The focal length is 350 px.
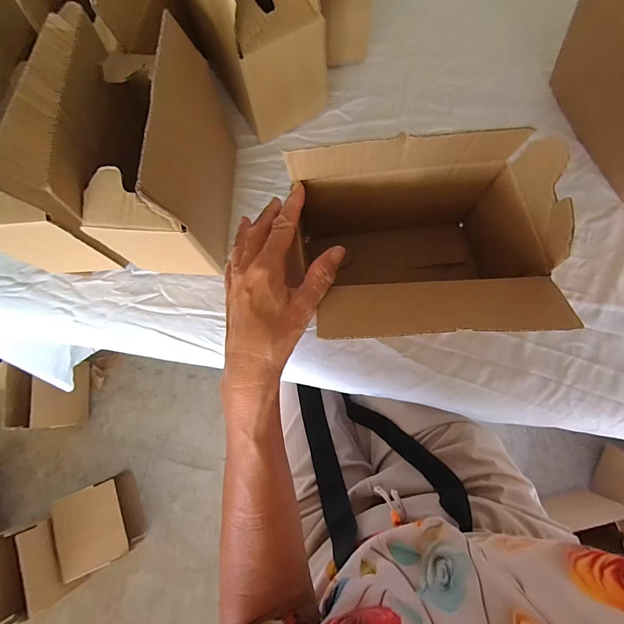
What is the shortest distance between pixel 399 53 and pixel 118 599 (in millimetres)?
1290

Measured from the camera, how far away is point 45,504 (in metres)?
0.948

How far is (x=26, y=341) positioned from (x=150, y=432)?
0.405m

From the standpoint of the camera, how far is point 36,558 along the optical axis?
2.575ft

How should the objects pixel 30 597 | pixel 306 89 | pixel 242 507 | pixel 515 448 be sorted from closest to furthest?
1. pixel 242 507
2. pixel 306 89
3. pixel 30 597
4. pixel 515 448

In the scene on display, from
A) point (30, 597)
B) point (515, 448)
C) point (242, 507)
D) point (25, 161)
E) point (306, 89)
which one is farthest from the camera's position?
point (515, 448)

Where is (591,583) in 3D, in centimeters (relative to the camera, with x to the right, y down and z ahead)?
(16.0, 15.5, 20.4)

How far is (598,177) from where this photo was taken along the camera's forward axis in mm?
396

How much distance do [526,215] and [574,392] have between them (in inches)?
7.68

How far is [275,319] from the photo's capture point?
0.243 m

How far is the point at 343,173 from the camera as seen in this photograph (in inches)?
10.89

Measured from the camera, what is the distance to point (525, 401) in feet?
1.163

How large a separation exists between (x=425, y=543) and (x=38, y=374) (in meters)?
0.848

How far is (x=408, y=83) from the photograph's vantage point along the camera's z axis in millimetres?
446

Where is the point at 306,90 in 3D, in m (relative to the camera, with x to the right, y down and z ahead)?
(-0.006, -0.253, 0.399)

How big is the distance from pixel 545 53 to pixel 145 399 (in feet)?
3.685

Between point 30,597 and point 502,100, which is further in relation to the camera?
point 30,597

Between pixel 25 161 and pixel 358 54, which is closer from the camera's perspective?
pixel 25 161

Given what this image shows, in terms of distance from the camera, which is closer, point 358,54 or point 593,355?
point 593,355

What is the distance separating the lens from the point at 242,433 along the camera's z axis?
245mm

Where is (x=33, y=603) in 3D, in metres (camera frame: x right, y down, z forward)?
(-0.600, 0.628, 0.757)

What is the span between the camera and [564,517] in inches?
33.31

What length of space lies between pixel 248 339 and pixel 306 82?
0.313 meters
